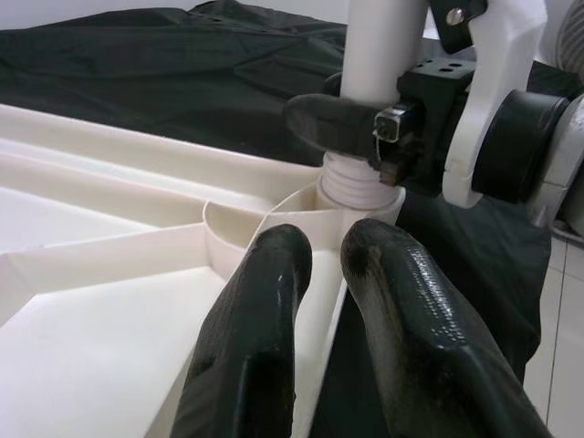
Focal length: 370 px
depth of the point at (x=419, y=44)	16.1cm.
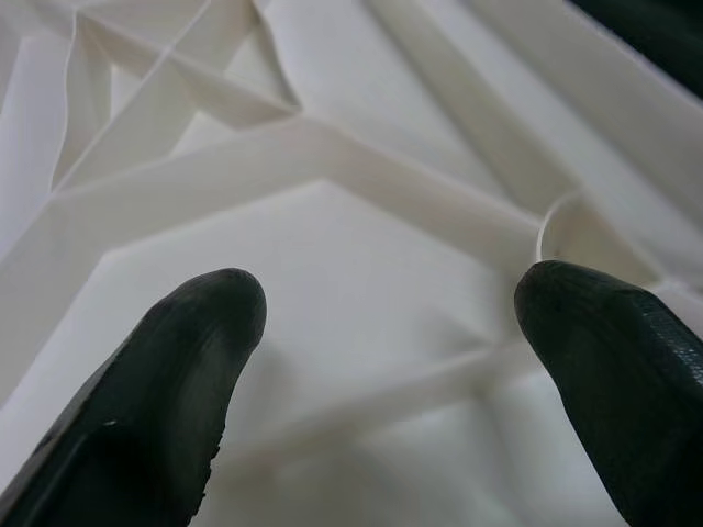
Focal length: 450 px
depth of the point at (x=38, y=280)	14.4cm.
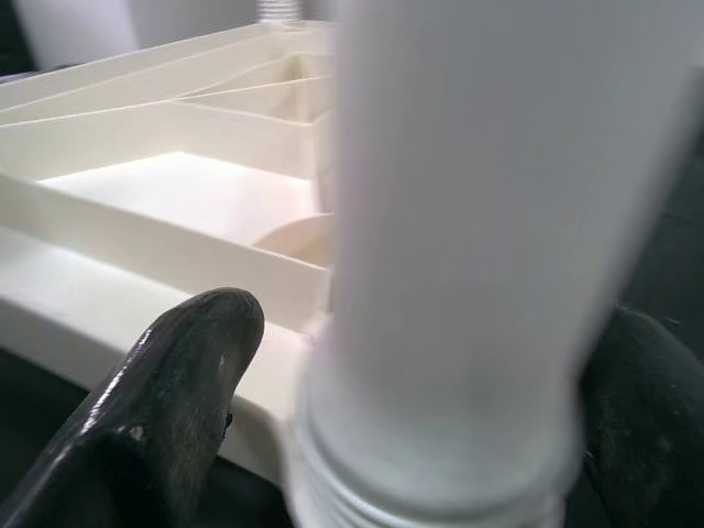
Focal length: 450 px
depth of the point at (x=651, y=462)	6.3cm.
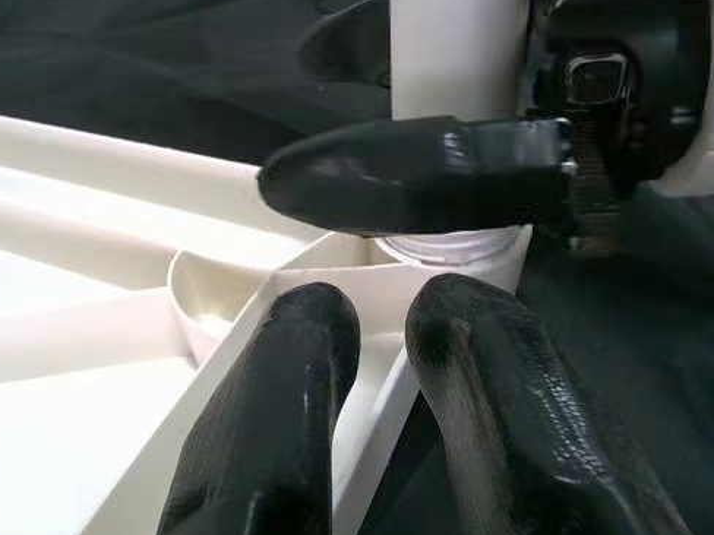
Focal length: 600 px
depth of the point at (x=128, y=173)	22.0cm.
